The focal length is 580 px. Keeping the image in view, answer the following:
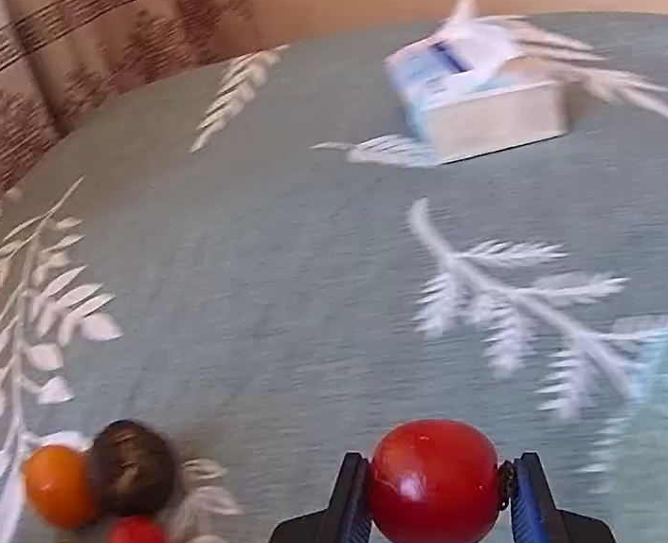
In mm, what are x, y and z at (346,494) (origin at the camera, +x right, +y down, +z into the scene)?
(1, 42, 105)

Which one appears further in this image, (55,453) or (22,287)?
(22,287)

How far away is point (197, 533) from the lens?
8.31 inches

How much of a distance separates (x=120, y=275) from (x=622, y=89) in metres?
0.387

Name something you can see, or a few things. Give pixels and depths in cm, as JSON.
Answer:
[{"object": "red fruit", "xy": [433, 486], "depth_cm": 10.9}]

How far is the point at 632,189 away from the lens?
0.298 m

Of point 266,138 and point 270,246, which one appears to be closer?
point 270,246

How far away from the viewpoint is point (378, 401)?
0.238 metres

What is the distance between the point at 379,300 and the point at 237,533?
13.1cm

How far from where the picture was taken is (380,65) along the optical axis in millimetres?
507

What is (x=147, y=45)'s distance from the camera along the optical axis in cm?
84.3

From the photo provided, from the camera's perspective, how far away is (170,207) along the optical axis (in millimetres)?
429

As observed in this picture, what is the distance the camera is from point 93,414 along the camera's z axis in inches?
11.10

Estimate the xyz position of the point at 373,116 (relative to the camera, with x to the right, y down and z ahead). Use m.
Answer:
(0.029, -0.124, 0.452)

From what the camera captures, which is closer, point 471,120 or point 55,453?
point 55,453

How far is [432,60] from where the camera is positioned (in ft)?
1.297

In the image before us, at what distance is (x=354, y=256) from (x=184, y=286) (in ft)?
0.350

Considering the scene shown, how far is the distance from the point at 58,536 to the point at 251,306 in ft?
0.511
